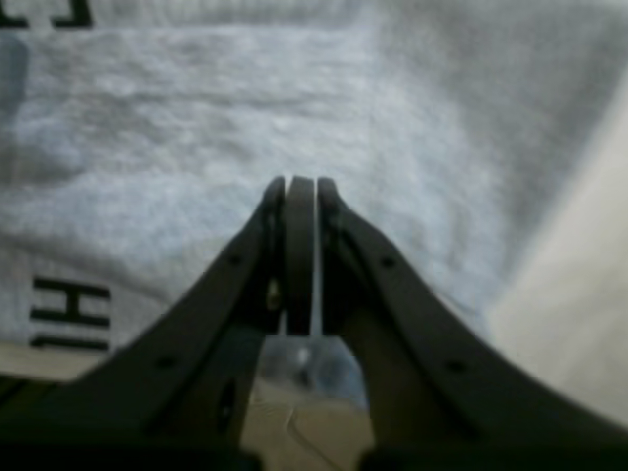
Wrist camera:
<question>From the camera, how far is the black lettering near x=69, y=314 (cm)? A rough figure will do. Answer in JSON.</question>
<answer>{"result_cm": 17}</answer>
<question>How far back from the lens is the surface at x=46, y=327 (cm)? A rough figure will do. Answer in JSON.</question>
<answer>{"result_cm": 17}</answer>
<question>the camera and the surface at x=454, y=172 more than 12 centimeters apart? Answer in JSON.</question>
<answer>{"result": true}</answer>
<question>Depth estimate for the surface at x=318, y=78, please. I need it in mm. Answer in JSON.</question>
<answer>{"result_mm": 151}</answer>
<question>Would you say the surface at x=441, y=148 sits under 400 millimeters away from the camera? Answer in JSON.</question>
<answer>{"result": true}</answer>
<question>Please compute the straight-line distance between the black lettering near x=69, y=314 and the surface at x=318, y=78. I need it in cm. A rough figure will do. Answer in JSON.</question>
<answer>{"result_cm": 16}</answer>
